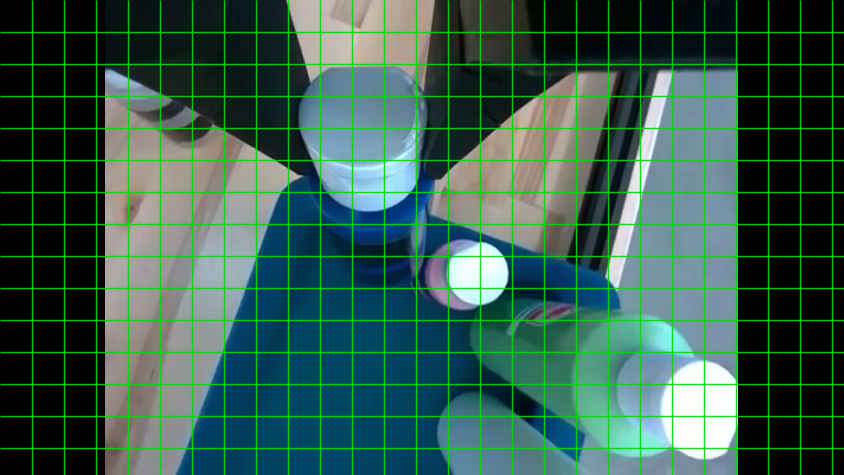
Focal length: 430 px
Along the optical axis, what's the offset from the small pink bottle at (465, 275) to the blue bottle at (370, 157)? -97 millimetres
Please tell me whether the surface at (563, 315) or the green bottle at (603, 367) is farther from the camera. The surface at (563, 315)
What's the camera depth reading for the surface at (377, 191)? 95 millimetres
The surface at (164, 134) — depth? 244 millimetres
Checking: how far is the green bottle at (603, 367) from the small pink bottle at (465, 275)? 62 millimetres
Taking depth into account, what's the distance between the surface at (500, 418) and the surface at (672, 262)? 1212 millimetres
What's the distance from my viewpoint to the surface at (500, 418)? 223 millimetres
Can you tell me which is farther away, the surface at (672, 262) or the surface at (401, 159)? The surface at (672, 262)
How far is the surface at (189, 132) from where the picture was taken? 244 millimetres
